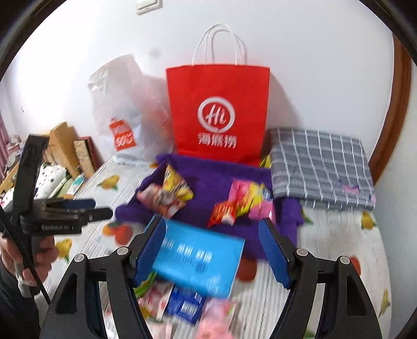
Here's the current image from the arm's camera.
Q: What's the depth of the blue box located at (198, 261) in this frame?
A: 194 mm
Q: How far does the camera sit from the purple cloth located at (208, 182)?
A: 393 mm
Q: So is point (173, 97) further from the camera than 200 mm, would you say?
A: yes
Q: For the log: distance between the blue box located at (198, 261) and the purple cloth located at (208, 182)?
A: 222 mm
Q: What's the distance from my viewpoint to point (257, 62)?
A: 325 mm
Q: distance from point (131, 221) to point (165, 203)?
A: 92 mm
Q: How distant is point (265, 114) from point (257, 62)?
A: 161 mm
